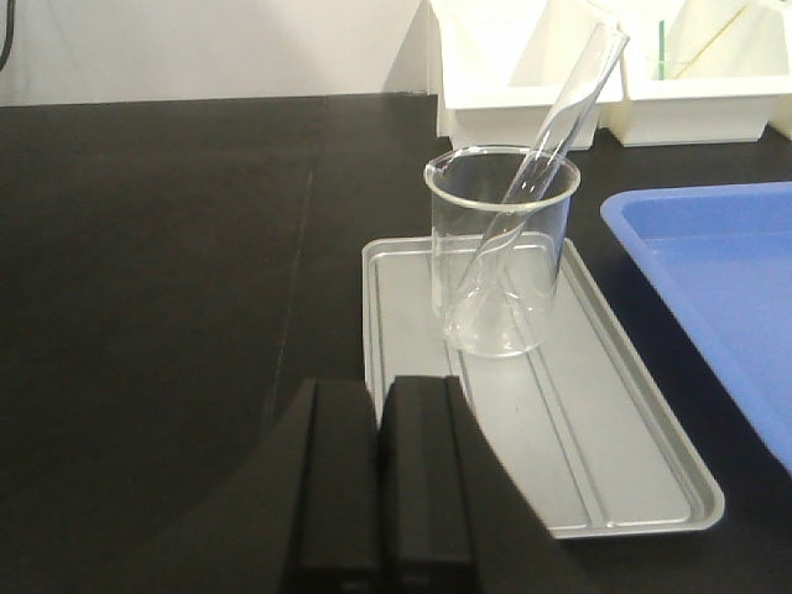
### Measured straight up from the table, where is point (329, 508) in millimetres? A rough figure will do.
164 mm

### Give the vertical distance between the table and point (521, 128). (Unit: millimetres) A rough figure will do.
26 mm

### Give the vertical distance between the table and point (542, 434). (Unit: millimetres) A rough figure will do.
0 mm

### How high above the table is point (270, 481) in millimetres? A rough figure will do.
165 mm

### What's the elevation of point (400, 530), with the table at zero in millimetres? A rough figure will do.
166 mm

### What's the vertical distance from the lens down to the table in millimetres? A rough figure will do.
231 mm

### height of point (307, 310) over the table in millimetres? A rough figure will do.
0 mm

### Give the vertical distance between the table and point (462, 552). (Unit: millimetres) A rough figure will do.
167 mm

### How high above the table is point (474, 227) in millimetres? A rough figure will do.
84 mm

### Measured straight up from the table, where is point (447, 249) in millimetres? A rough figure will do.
65 mm

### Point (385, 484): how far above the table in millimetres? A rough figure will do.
161 mm

